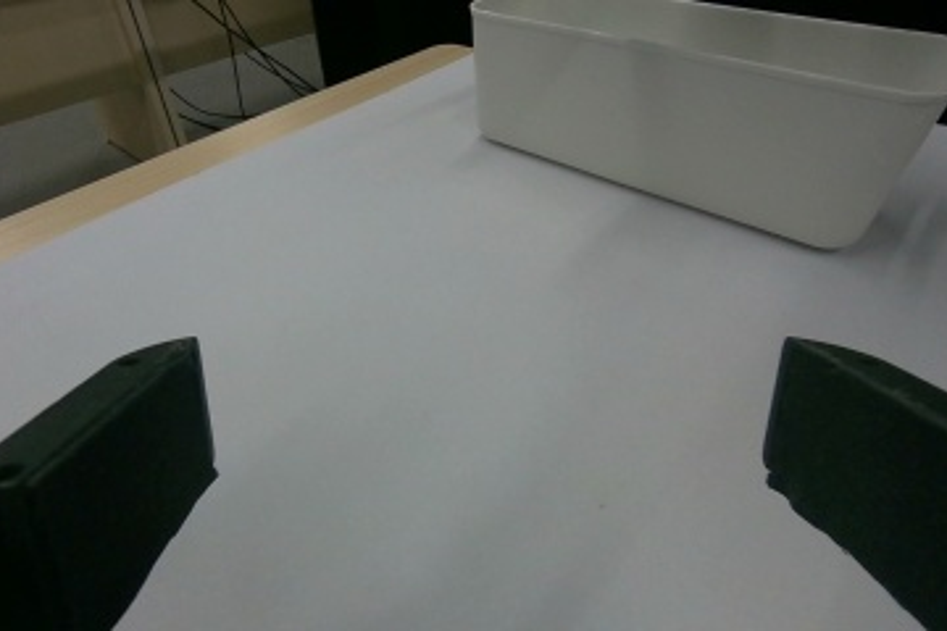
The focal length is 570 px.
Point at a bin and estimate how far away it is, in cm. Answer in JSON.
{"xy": [703, 119], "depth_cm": 32.2}
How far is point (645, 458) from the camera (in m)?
0.228
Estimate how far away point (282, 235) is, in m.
0.354
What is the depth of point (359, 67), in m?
1.483
